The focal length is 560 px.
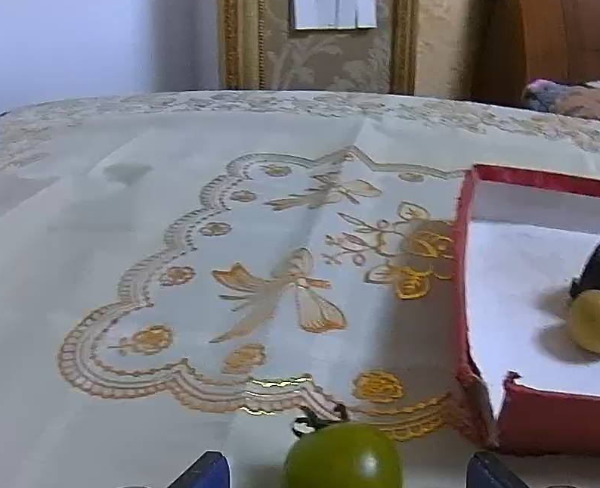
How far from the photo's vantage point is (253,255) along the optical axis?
29.8 centimetres

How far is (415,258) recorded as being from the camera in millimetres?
293

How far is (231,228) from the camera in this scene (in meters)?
0.328

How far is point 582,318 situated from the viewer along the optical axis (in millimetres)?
213

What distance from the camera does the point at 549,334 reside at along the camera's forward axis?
0.229 meters

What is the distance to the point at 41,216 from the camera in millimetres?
354

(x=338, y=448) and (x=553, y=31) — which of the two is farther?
(x=553, y=31)

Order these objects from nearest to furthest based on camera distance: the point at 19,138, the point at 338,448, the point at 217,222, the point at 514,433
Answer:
the point at 338,448 → the point at 514,433 → the point at 217,222 → the point at 19,138

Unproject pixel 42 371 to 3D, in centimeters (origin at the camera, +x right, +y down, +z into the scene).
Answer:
(-10.8, 4.9, 21.4)

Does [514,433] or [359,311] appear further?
[359,311]

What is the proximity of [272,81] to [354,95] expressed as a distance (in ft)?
1.142

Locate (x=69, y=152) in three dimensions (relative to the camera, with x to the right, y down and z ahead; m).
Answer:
(-0.209, -0.088, 0.481)

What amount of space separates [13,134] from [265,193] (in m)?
0.370

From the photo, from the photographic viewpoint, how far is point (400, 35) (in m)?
1.054

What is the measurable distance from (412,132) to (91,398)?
38.4 cm

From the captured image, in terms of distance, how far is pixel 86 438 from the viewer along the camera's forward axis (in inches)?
7.15

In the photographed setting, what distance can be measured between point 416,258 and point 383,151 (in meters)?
0.174

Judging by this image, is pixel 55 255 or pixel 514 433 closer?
pixel 514 433

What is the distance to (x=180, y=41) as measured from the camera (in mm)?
930

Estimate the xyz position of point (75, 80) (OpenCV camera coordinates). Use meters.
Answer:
(-0.366, -0.274, 0.849)

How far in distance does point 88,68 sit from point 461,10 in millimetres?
797

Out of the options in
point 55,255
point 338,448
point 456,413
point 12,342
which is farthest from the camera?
point 55,255

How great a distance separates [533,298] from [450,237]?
0.073m
